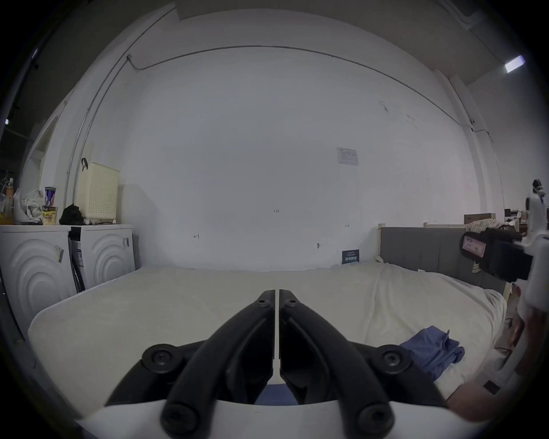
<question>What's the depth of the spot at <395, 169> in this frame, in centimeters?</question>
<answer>140.0 cm</answer>
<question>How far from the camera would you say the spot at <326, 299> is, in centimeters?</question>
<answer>66.3 cm</answer>
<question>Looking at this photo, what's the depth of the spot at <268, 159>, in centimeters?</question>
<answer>127.9 cm</answer>
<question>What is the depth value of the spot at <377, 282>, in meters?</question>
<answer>0.746 m</answer>
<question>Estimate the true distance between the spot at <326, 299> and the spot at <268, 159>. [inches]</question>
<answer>43.2 in</answer>
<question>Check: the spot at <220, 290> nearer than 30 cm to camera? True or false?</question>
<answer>false</answer>
